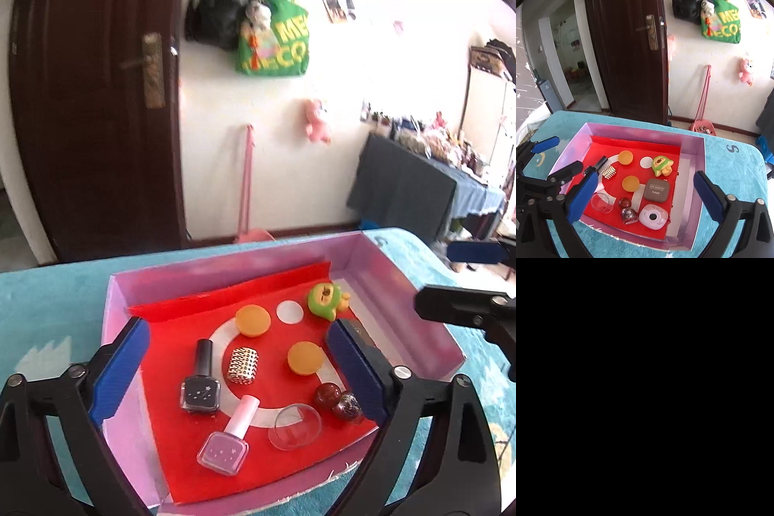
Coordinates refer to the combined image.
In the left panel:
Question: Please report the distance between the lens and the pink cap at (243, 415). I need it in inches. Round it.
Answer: 7

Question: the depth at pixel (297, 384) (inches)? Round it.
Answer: 9

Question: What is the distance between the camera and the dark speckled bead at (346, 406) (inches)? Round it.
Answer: 7

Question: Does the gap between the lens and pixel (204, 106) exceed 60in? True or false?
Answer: False.

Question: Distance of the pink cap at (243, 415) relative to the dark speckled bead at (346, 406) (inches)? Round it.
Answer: 4

